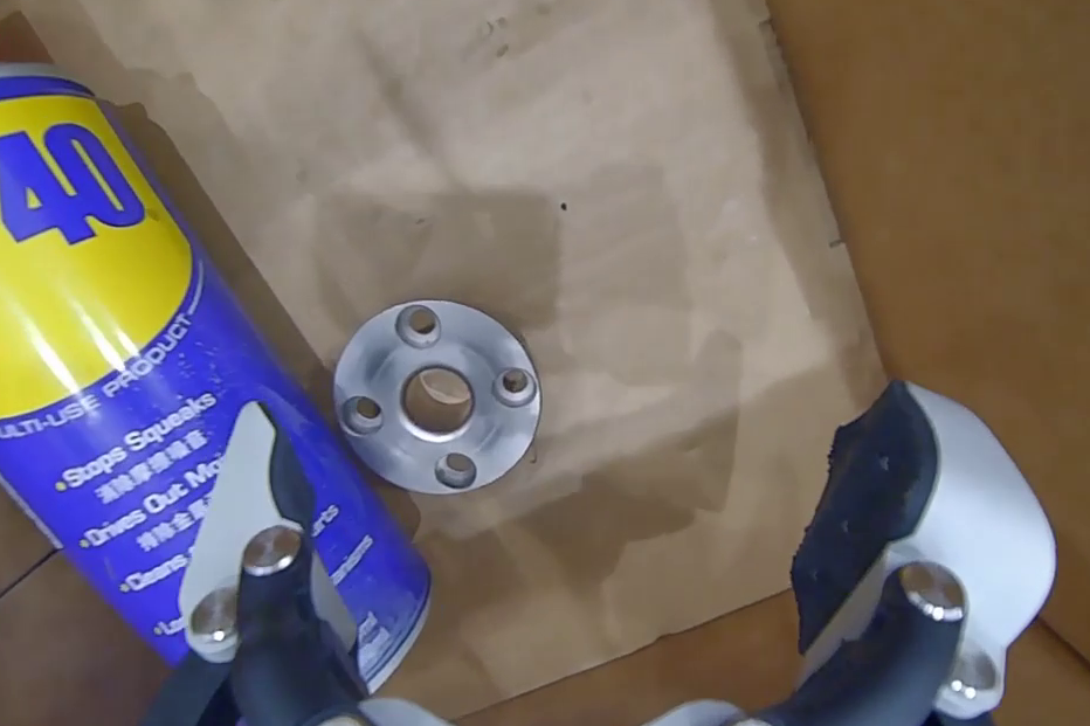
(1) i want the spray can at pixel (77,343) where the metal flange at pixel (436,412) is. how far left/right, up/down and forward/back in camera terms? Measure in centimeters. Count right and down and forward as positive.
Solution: 5.8, 1.6, 5.0
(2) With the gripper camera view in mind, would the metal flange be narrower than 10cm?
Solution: yep
